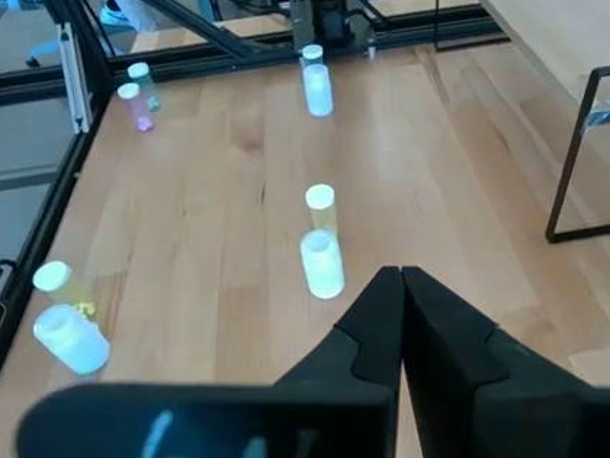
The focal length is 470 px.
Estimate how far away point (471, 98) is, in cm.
62.9
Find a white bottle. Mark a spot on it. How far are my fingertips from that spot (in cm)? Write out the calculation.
Where the fingertips would meet: at (400, 285), depth ~ 10.9 cm
White bottle: at (71, 336), depth ~ 36.0 cm
Ahead = object depth - fingertip depth = 36.0 - 10.9 = 25.1 cm
Right of the fingertips ~ -23.3 cm
Down from the fingertips ~ 8.4 cm
Distance = sqrt(ahead**2 + right**2 + down**2) = sqrt(25.1**2 + (-23.3)**2 + 8.4**2) = 35.3 cm
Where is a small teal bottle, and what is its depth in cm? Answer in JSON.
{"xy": [140, 71], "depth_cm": 63.8}
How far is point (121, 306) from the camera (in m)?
0.438
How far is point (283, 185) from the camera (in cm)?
53.8
